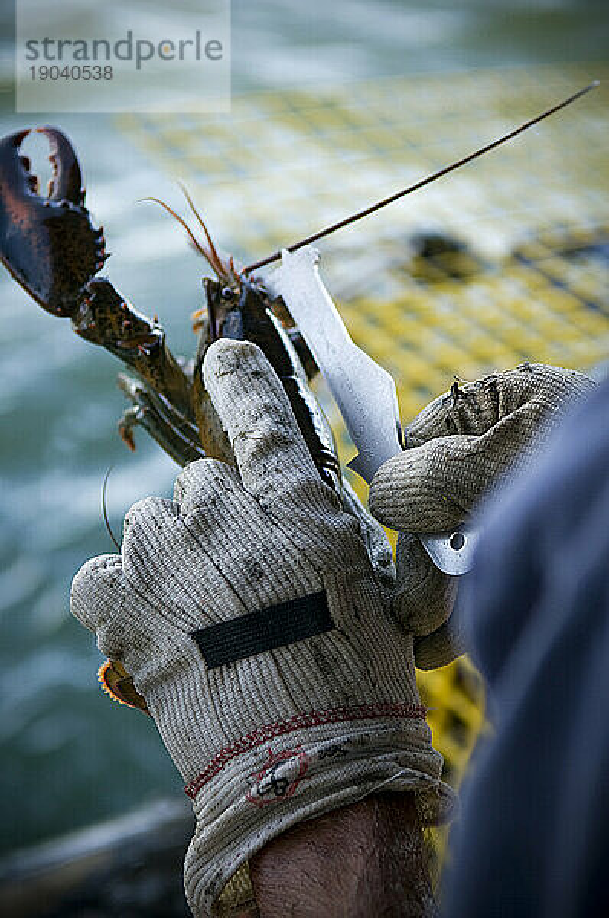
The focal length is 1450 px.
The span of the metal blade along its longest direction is 17.1 centimetres.
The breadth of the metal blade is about 2.7 centimetres.
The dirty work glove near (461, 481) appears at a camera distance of 58.3 centimetres.
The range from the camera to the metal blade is 67.6 centimetres.
